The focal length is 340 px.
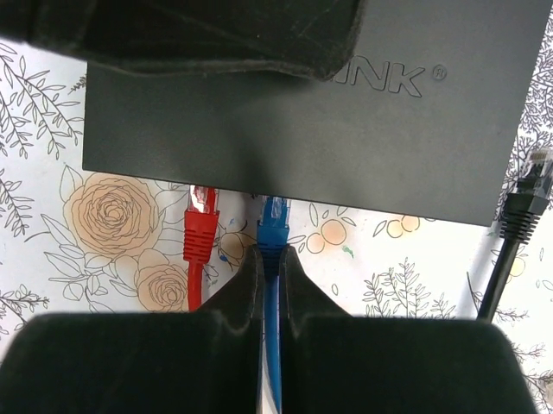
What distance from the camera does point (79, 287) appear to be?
0.507ft

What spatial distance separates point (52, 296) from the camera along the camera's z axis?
15.5cm

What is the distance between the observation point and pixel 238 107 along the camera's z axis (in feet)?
0.393

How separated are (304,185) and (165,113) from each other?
56 mm

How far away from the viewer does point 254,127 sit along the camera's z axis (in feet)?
0.399

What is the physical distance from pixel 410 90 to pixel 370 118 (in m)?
0.018

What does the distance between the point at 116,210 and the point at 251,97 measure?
0.079 m

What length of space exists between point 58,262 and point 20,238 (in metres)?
0.019

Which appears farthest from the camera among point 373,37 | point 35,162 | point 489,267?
point 489,267

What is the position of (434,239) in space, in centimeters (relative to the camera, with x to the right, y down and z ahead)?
(7.5, 1.4, 16.1)

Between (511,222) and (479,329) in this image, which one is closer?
(479,329)

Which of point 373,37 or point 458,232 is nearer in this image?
point 373,37

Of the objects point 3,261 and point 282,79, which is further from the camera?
point 3,261

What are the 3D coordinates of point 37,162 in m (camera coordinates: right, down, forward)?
(-0.102, -0.021, 0.143)

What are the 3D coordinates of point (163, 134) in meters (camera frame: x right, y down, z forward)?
(-0.040, -0.027, 0.120)

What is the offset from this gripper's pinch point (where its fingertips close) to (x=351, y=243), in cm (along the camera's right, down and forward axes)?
(3.6, -0.4, 1.0)

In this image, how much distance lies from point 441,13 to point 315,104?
0.054m

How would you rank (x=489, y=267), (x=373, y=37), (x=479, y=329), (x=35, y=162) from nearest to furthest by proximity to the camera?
(x=479, y=329) → (x=373, y=37) → (x=35, y=162) → (x=489, y=267)

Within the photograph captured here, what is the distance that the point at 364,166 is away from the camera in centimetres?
12.7

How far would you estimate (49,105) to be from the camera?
0.456 feet

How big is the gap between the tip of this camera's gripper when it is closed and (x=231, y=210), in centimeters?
2.7

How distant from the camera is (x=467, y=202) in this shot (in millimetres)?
132

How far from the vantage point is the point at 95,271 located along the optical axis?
0.154 m

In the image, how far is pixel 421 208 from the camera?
13.2 cm

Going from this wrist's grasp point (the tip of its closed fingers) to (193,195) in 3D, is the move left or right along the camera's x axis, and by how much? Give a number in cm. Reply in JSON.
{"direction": "left", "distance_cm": 3.3}

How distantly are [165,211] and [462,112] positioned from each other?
12.7 cm

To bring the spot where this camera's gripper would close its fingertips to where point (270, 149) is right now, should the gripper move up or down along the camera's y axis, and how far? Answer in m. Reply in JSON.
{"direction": "up", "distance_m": 0.041}
